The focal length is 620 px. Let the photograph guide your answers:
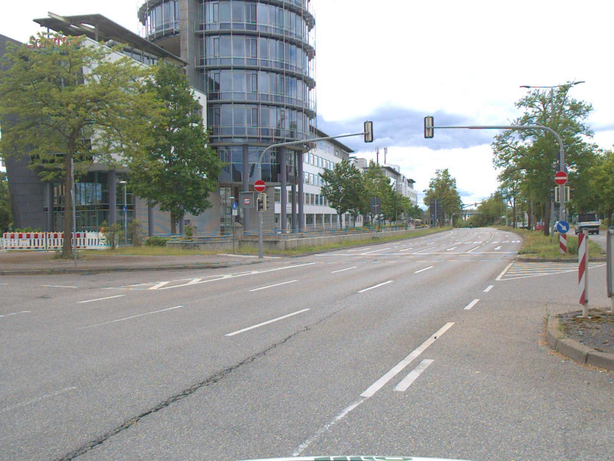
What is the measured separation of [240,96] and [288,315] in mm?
56946

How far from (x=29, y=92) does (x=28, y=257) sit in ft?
25.4

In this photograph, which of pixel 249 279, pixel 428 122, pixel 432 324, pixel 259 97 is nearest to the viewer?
pixel 432 324

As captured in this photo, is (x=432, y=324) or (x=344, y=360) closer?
(x=344, y=360)

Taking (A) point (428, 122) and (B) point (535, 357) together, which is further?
(A) point (428, 122)

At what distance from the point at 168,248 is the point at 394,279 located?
63.9 ft

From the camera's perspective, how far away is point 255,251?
119ft

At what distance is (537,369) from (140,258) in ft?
85.0

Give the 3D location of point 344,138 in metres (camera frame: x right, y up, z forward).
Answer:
(1.86, 4.37, 30.65)

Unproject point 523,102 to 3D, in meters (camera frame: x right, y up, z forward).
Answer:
(16.52, 9.31, 46.63)

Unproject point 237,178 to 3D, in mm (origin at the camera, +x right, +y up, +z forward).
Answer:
(-7535, 5370, 68017)

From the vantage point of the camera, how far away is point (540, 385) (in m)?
6.07

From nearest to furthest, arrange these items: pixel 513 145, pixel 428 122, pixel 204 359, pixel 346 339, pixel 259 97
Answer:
1. pixel 204 359
2. pixel 346 339
3. pixel 428 122
4. pixel 513 145
5. pixel 259 97

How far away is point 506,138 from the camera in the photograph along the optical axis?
48522 millimetres

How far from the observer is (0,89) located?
29.3 metres

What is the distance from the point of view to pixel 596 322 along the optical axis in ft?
28.6

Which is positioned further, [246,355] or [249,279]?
[249,279]

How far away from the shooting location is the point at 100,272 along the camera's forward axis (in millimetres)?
25044

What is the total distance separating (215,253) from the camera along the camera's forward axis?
1355 inches

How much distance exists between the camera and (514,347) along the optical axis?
796cm

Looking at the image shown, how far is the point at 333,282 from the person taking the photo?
17.8 meters

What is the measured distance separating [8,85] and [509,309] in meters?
24.2

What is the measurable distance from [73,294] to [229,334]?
947cm
